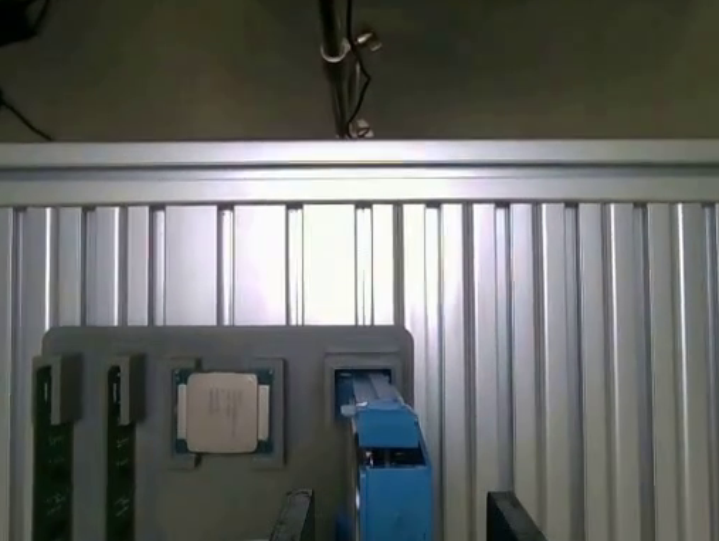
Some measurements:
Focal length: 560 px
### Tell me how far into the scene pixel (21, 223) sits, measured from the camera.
32 cm

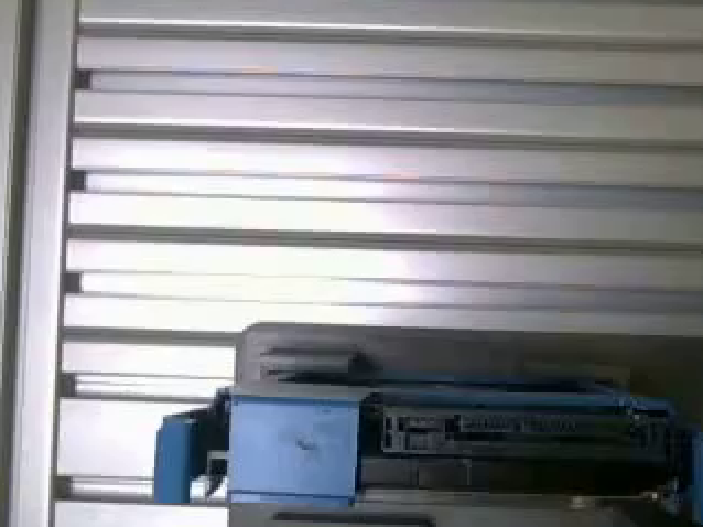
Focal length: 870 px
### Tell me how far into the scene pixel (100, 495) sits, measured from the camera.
34 cm

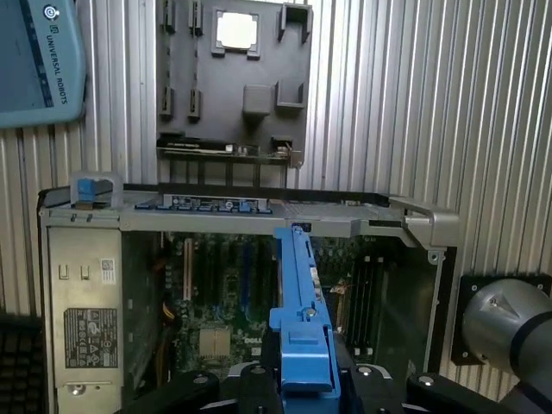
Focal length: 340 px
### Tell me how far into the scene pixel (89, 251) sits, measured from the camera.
32 cm

